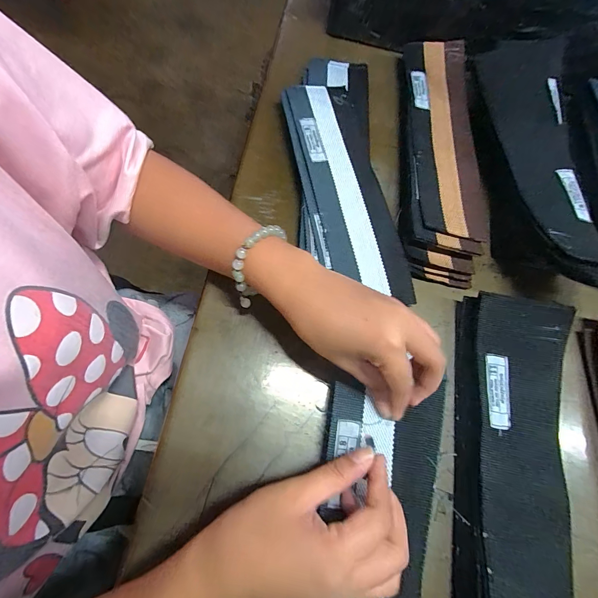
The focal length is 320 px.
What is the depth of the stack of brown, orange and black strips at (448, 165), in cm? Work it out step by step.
Opposite edges: (444, 41), (442, 284)
Actual size ≈ 27.1 cm
Size in the image = √((444 - 442)² + (284 - 41)²) = 243 px
Depth = focal length · actual size / size in the image = 320 · 27.1 / 243 = 35.7 cm
